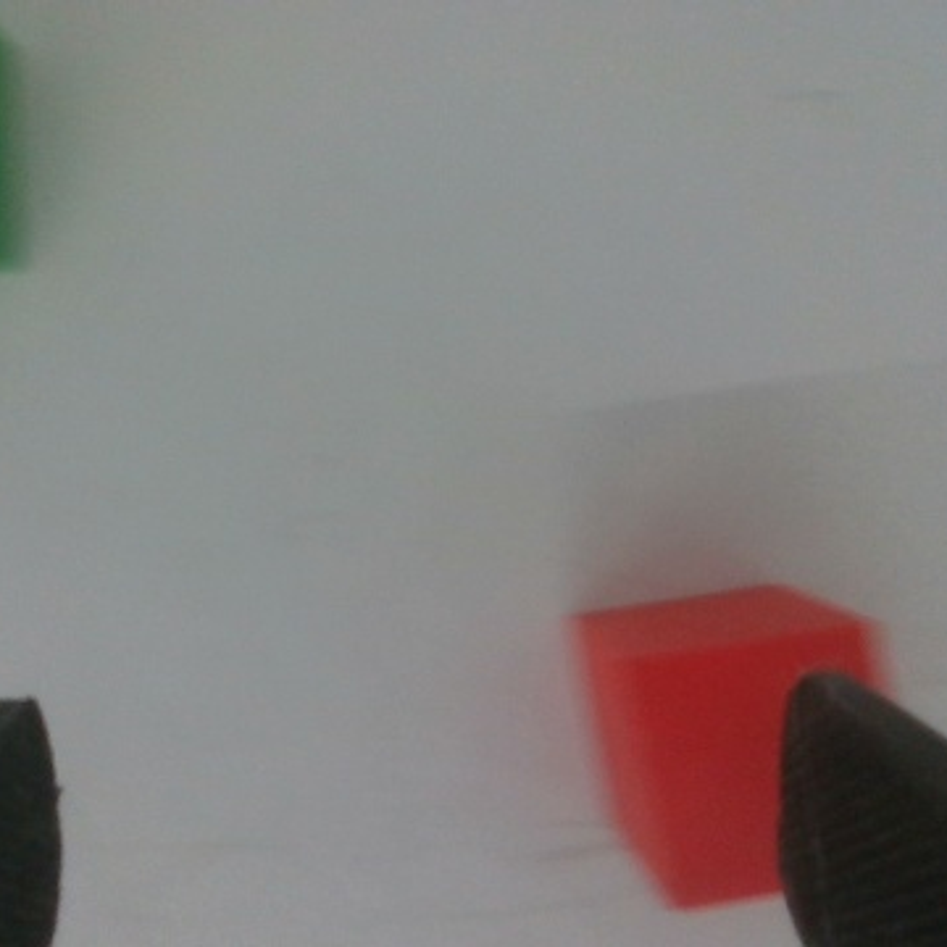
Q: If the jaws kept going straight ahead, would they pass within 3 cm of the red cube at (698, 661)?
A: No.
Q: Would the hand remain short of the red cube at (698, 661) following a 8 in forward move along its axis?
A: No.
